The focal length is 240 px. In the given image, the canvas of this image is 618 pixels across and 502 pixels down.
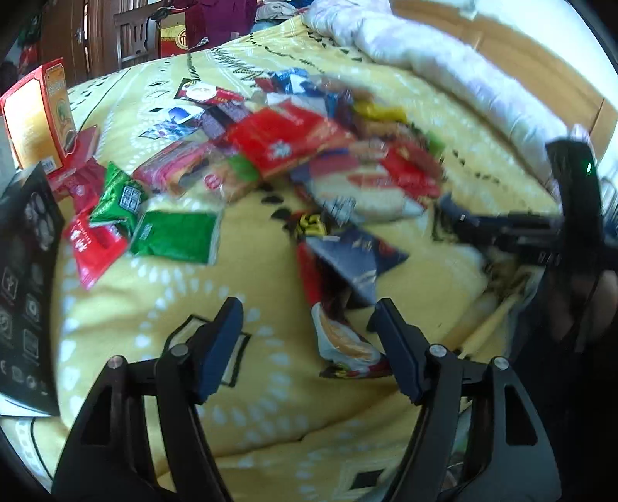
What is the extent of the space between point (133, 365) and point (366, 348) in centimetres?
10.1

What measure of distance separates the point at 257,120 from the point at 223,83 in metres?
0.334

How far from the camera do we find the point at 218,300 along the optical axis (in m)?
0.124

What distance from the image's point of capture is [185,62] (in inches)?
21.40

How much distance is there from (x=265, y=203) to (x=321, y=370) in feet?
0.437

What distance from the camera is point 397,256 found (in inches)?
5.68

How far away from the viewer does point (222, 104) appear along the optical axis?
233mm

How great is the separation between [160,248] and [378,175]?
0.619 feet

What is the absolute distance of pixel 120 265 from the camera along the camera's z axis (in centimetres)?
12.7

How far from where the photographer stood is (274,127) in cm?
17.8

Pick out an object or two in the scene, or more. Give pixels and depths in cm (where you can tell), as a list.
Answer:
- black box (27, 278)
- matching dark blue packet (359, 255): 13.2 cm
- red-and-yellow carton (39, 116)
- long red-and-black packet (332, 328): 10.6 cm

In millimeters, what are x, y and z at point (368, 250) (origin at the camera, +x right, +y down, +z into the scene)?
(38, 3, 137)

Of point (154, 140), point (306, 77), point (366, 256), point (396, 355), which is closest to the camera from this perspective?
point (396, 355)

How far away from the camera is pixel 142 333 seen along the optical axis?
0.100 meters

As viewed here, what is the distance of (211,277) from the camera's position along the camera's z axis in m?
0.135

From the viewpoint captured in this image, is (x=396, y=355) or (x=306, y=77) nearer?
(x=396, y=355)

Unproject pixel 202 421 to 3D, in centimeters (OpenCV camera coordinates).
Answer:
(-4.7, 8.1, 8.0)

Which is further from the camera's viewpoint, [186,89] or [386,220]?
[186,89]
